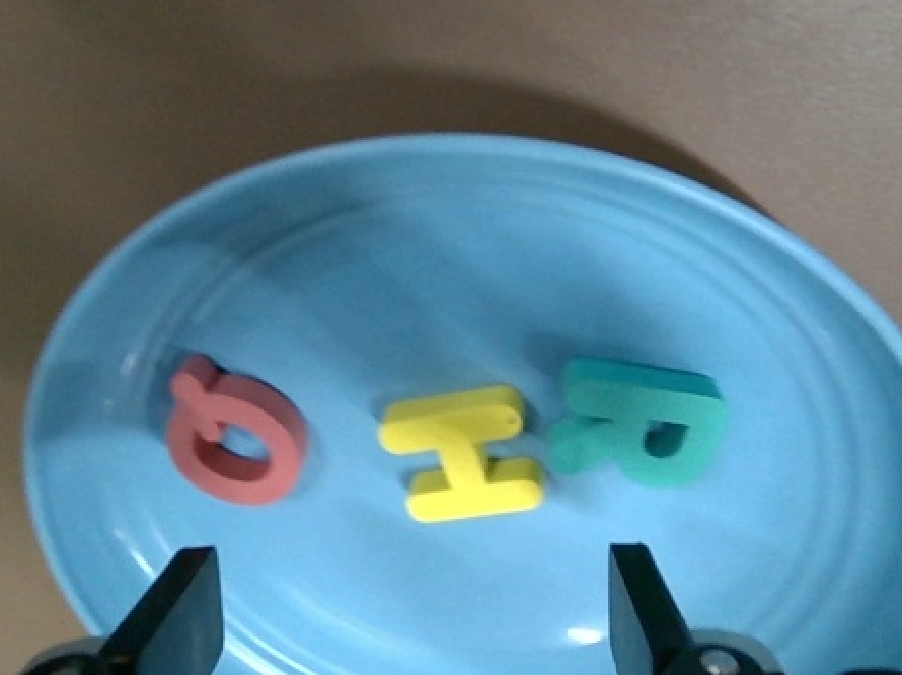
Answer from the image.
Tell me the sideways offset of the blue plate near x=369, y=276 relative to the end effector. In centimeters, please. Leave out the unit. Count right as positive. -0.9
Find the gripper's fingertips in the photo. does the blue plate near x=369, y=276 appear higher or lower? higher
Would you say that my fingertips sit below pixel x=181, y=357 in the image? yes
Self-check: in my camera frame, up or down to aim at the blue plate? up
